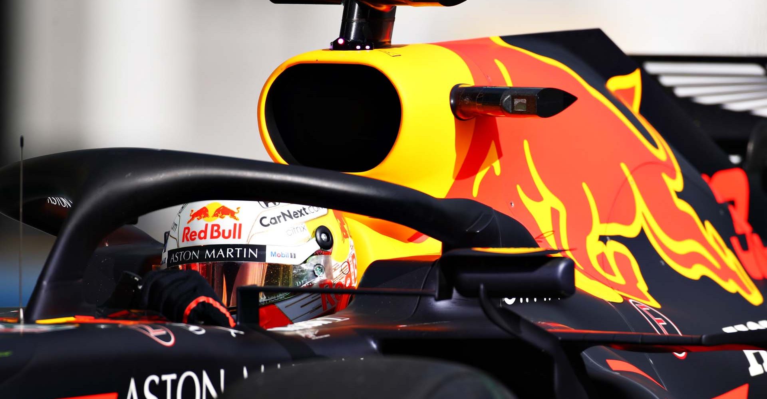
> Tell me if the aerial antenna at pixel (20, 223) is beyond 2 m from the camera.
No
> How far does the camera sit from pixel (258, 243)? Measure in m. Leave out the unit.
2.25
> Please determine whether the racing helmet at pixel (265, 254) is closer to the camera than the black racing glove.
No
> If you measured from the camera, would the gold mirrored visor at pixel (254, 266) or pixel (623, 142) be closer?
gold mirrored visor at pixel (254, 266)
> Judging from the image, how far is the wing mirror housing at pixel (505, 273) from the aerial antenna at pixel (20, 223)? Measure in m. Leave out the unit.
0.59
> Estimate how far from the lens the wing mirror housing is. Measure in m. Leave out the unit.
1.60
